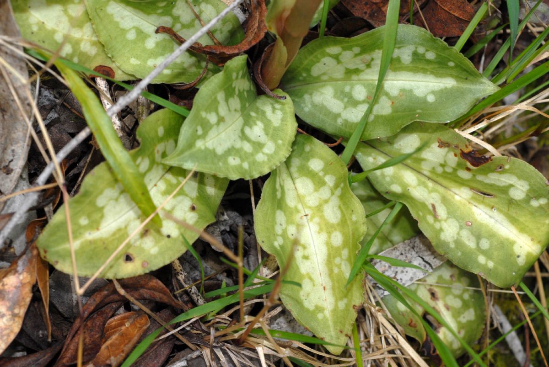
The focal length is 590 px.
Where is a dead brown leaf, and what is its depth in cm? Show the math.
Location: (110, 298)
Opposite edges: (57, 362), (157, 279)
Apparent size = sqrt((157 - 57)^2 + (362 - 279)^2) = 130 px
Physical size ≈ 4.5 cm
Distance = focal length * physical size / apparent size = 590 * 4.5 / 130 = 20.4 cm
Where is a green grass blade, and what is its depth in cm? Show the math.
Location: (110, 143)
Opposite edges: (58, 59), (159, 225)
Apparent size = sqrt((159 - 58)^2 + (225 - 59)^2) = 194 px
Physical size ≈ 5.8 cm
Distance = focal length * physical size / apparent size = 590 * 5.8 / 194 = 17.6 cm
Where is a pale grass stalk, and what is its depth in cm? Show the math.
Location: (134, 233)
Opposite edges: (80, 293), (193, 168)
Apparent size = sqrt((193 - 80)^2 + (293 - 168)^2) = 169 px
Physical size ≈ 5.3 cm
Distance = focal length * physical size / apparent size = 590 * 5.3 / 169 = 18.5 cm
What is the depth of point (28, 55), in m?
0.188
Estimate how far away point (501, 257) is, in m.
0.221
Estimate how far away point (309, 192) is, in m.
0.217
